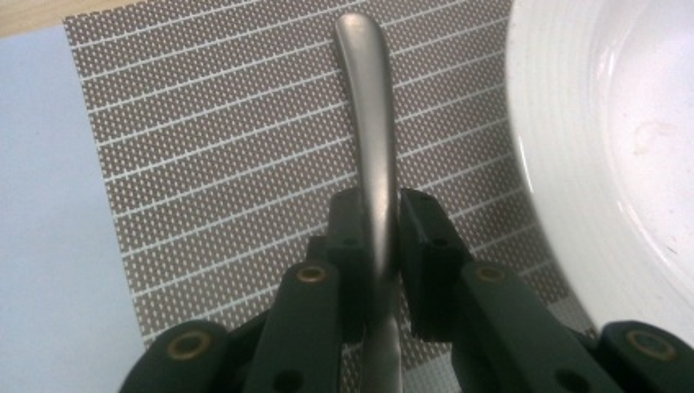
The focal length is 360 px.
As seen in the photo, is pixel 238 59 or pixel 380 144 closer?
pixel 380 144

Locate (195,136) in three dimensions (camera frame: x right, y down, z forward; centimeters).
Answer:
(-5.0, -2.0, 11.7)

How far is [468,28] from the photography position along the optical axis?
134 millimetres

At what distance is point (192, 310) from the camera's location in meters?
0.105

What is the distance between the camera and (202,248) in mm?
110

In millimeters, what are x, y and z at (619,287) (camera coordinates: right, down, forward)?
(65, 22, 84)

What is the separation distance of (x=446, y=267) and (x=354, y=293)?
0.066 ft

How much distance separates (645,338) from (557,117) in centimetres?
5.8

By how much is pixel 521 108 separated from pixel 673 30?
0.090 metres

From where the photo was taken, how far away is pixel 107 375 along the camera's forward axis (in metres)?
0.101

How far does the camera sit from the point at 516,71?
92 mm

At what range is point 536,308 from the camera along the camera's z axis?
0.060m

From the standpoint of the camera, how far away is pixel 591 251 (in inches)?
3.33

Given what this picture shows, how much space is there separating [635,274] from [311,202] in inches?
3.52

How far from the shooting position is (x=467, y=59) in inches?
5.16
